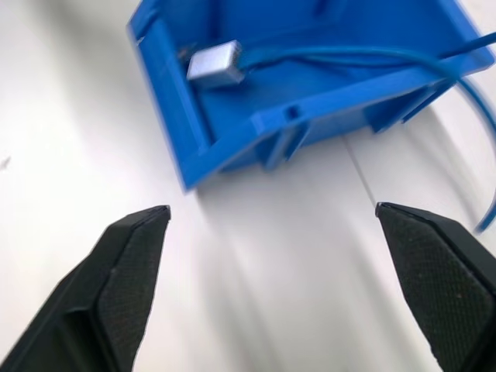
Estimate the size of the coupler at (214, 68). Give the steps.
Real span ≈ 2.7 cm
Endpoints: (211, 46), (217, 87)
Apparent span = √((217 − 211)² + (87 − 46)²) = 41 px
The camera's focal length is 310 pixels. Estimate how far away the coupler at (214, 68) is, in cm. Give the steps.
Depth = focal length × real span ÷ apparent span = 310 × 2.7 ÷ 41 = 20.4 cm
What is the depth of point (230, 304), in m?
0.18
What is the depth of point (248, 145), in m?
0.14
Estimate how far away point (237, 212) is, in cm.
20.2
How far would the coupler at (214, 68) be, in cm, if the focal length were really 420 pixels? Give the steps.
Depth = focal length × real span ÷ apparent span = 420 × 2.7 ÷ 41 = 27.7 cm
